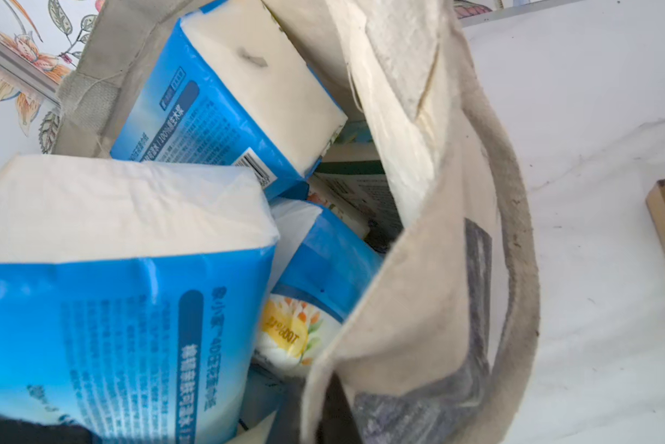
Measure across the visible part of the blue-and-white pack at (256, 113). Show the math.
Physical size ~ 9.3 cm
Endpoints: (157, 61), (325, 149)
Size in the image = sqrt((325 - 157)**2 + (149 - 61)**2) = 190 px
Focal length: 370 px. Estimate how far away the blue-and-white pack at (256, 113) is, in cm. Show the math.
Depth = focal length * physical size / size in the image = 370 * 9.3 / 190 = 18.1 cm
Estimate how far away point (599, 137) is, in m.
0.318
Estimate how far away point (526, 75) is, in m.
0.373
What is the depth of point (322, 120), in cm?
18.2
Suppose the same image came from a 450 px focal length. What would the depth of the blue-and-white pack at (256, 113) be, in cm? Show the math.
Depth = focal length * physical size / size in the image = 450 * 9.3 / 190 = 22.0 cm
